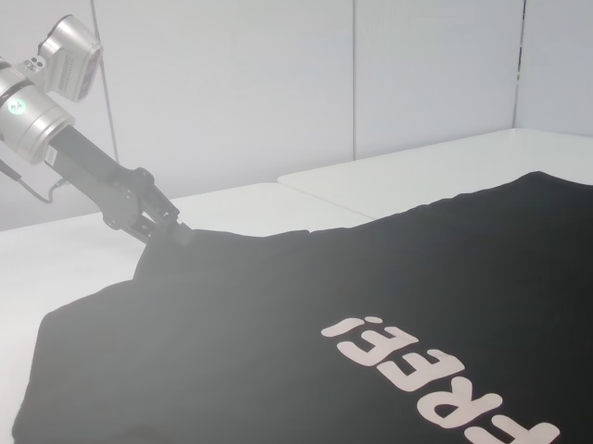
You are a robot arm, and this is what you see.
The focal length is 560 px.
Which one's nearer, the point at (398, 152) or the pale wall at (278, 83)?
the pale wall at (278, 83)
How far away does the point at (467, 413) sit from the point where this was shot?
0.329m
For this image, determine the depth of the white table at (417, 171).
0.892m
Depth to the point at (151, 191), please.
0.560m
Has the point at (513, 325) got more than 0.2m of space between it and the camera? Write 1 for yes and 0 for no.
1
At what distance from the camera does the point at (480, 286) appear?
0.493m
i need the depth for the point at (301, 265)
0.544m
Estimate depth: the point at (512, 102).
1.151m
